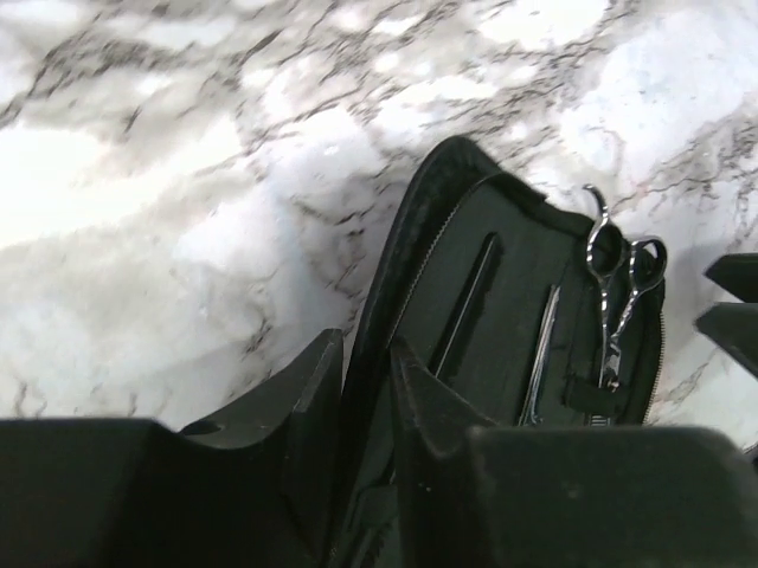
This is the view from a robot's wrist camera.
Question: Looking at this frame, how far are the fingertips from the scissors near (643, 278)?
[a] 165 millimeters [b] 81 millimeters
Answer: [a]

